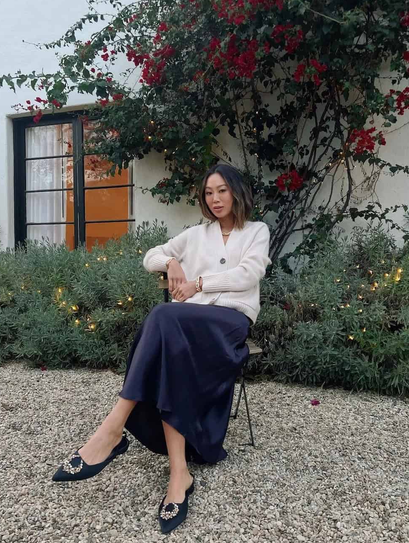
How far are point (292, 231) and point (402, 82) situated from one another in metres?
1.63

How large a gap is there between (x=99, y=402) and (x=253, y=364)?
3.70ft

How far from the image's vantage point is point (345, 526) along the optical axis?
1483 mm

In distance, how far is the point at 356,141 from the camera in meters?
3.86

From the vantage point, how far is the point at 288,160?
4.15m

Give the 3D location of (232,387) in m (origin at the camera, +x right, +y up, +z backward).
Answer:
(0.12, -0.51, -1.88)

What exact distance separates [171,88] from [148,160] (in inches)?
33.1

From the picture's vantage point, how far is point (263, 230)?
2.17 m

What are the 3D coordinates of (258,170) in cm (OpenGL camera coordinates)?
(53, 98, -413)

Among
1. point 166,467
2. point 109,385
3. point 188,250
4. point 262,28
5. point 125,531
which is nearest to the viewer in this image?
point 125,531

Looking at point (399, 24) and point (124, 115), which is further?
point (124, 115)

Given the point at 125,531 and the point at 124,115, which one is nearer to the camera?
the point at 125,531

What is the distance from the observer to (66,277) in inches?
146

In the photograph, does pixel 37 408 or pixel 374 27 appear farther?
pixel 374 27

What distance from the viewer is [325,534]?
1.44 meters

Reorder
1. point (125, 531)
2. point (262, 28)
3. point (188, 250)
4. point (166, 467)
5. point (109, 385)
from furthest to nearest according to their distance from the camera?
point (262, 28)
point (109, 385)
point (188, 250)
point (166, 467)
point (125, 531)

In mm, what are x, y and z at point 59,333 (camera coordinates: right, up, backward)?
(-1145, -490, -3368)

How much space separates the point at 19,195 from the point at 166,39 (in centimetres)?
282

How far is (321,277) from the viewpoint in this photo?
10.2ft

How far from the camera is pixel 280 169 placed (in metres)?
4.17

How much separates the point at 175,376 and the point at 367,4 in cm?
328

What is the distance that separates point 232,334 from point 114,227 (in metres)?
3.54

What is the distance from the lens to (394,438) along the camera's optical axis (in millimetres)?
2186
